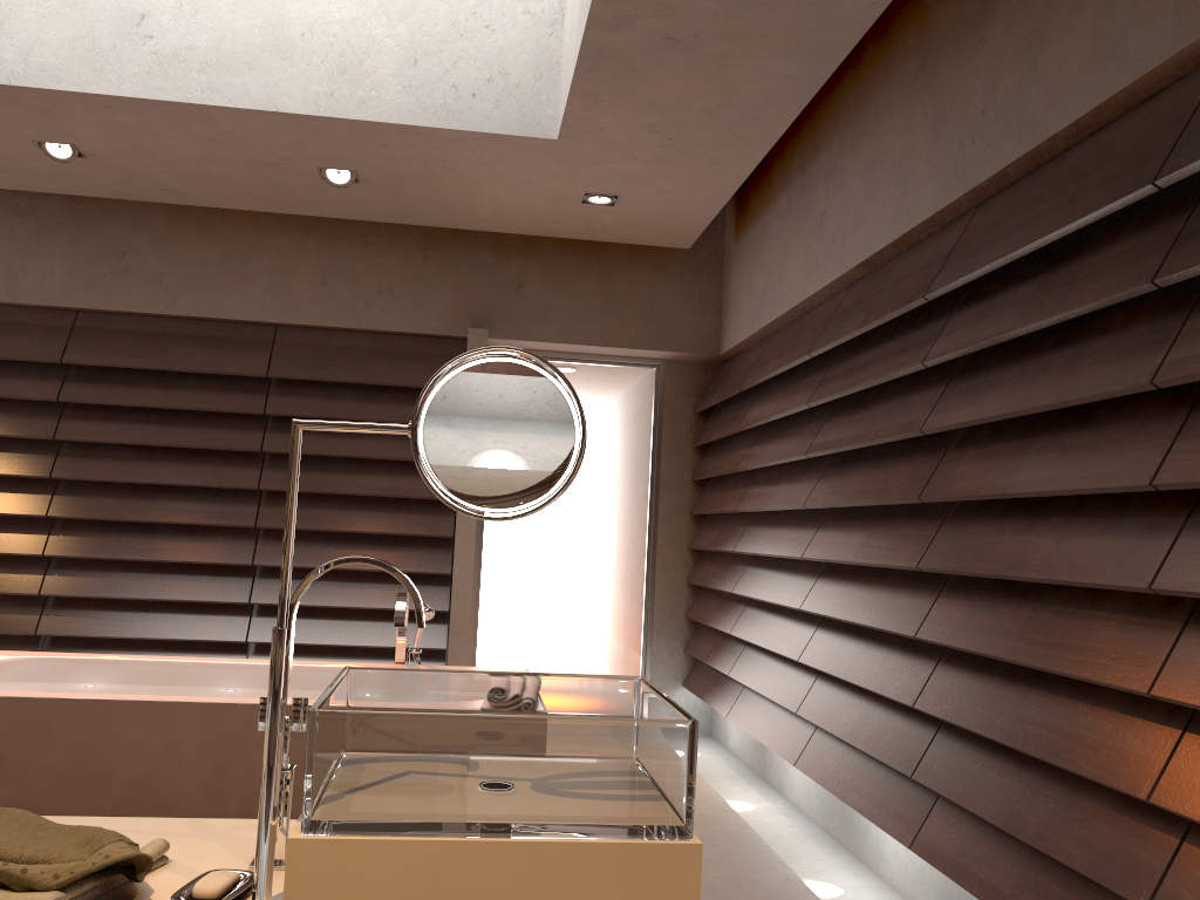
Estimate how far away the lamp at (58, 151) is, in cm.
437.3
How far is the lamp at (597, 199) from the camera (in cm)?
466.6
